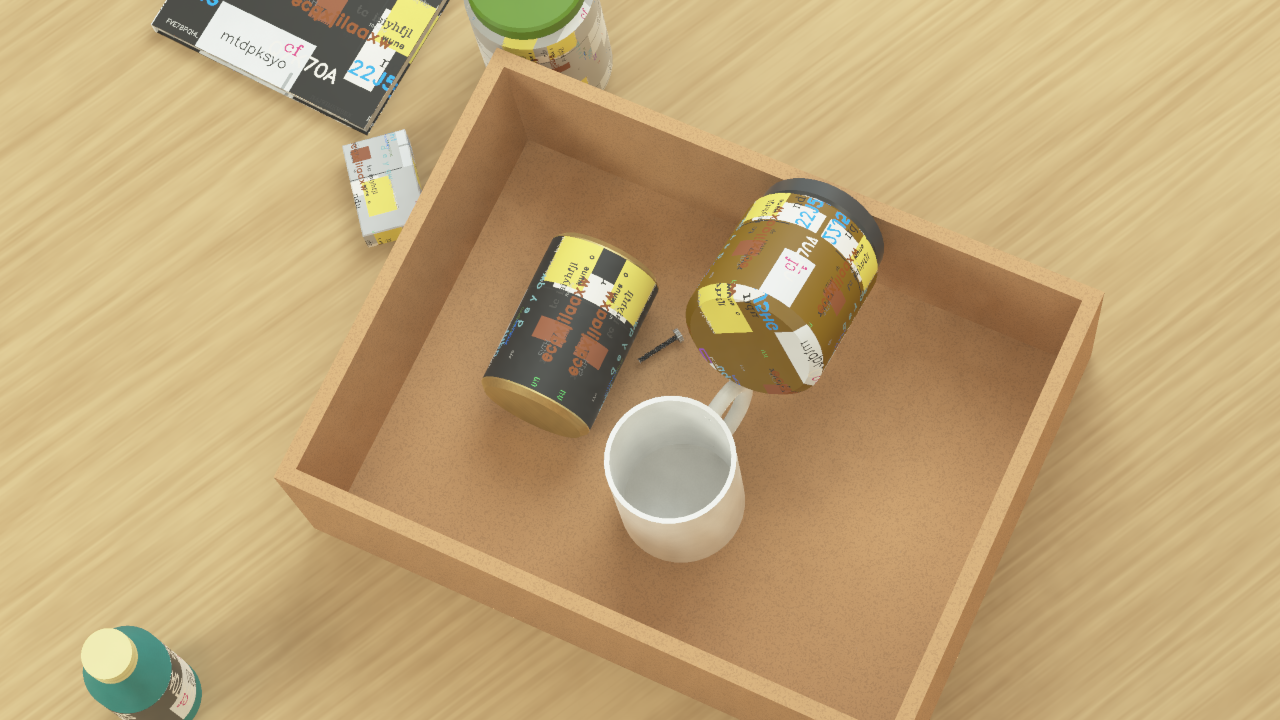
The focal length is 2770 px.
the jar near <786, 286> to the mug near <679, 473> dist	0.19 meters
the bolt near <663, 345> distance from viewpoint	1.75 meters
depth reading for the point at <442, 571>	1.68 meters
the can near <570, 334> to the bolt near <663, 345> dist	0.09 meters
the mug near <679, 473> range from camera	1.73 meters
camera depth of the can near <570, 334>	1.69 meters
